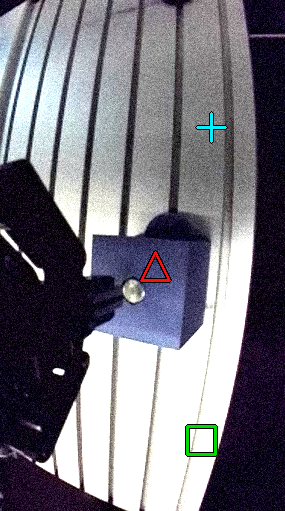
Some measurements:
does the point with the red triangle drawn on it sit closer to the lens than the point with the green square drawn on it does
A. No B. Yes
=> B.
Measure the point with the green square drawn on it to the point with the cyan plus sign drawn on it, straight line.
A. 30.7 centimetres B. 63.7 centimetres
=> A.
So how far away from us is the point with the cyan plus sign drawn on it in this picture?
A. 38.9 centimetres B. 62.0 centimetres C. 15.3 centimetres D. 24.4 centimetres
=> D.
